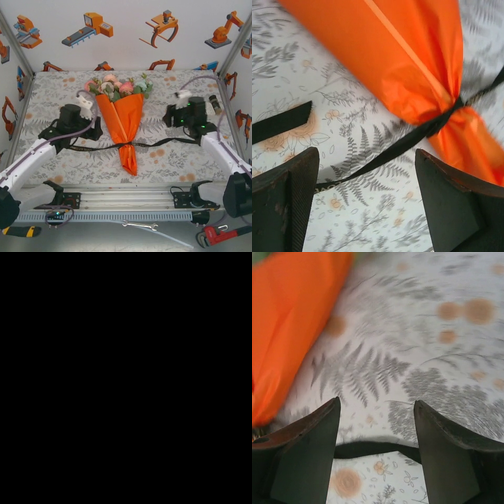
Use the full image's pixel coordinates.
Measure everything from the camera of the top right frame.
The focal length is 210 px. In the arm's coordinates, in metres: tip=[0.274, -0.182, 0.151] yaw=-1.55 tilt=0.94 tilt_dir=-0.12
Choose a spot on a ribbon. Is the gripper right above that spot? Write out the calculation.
Ribbon: pixel (380, 159)
Going straight down, the gripper lands at: (348, 146)
Gap right in the image ≈ 0.046 m
Gap up in the image ≈ -0.019 m
Image right, in the arm's axes = (cos(yaw), sin(yaw)) = (cos(-1.55), sin(-1.55)) = (0.021, -1.000)
Image up, in the arm's axes = (-sin(yaw), cos(yaw)) = (1.000, 0.021)
Move = gap right × image right + gap up × image up = 0.046 × (0.021, -1.000) + (-0.019) × (1.000, 0.021) = (-0.018, -0.046) m
Target = tip + move = (0.274, -0.182) + (-0.018, -0.046) = (0.256, -0.228) m
Distance to move = √((-0.018)² + (-0.046)²) = 0.049 m
Lined up (within 0.02 m)? 0.049 ≥ 0.02, so no
